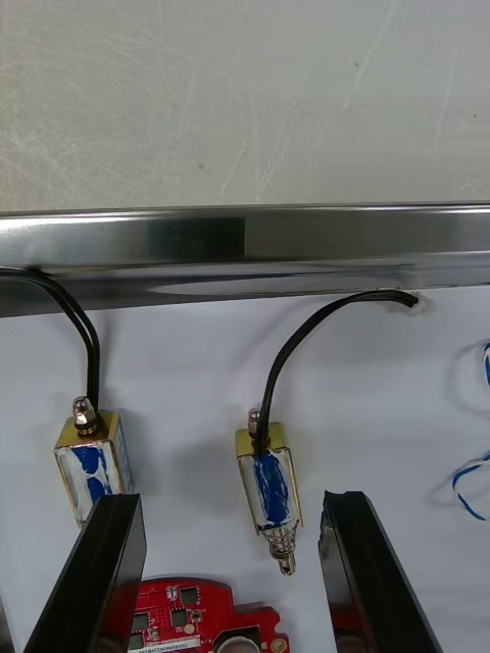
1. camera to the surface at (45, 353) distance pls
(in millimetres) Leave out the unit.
115
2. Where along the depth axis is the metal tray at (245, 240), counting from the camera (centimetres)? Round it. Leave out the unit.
8
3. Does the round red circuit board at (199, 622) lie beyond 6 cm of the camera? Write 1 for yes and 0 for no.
1
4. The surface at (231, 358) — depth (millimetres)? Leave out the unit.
122
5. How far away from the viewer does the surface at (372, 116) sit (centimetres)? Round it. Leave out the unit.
11
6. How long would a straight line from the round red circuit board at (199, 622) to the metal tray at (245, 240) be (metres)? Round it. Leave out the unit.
0.14
